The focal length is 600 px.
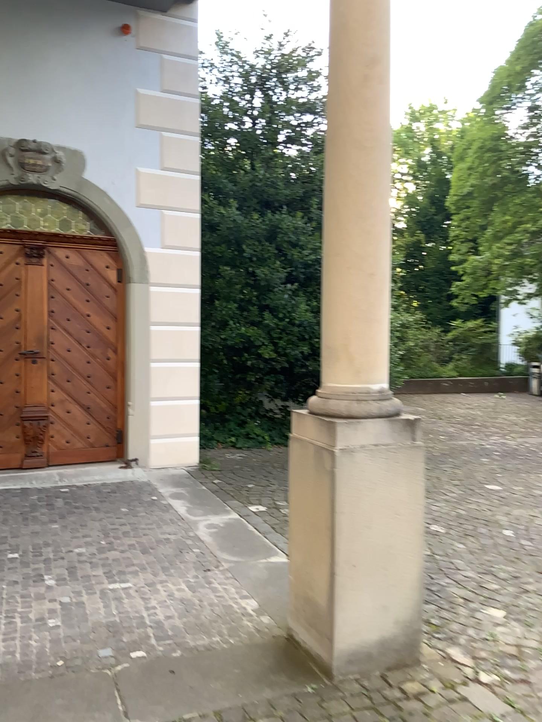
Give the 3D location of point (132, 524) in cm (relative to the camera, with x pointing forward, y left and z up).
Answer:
(411, 94, -118)

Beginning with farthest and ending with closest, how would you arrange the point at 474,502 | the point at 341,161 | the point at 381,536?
the point at 474,502
the point at 341,161
the point at 381,536

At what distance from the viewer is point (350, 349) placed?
2.37 metres

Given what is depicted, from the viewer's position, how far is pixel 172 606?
2914 millimetres

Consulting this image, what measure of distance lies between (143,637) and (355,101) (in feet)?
7.91

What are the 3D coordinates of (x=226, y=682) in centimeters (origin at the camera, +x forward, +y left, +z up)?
(227, 17, -125)

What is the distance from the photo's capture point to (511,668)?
2.44 m

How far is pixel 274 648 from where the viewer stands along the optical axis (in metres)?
2.53

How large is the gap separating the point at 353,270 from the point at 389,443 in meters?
0.67

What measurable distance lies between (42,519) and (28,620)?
5.01 ft

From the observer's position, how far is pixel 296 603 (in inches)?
113

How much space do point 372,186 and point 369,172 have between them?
58 mm

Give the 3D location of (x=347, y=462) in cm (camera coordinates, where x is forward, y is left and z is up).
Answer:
(229, -29, -42)

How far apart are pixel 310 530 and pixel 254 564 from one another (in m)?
1.13

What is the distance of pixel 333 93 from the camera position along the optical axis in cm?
248

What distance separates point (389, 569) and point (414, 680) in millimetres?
446

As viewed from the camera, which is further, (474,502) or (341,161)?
(474,502)

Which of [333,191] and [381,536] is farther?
[333,191]

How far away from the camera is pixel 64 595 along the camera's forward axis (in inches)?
118

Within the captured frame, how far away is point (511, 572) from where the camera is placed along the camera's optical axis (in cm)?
351

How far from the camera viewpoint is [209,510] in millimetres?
4527

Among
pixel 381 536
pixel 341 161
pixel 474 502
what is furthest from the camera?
pixel 474 502
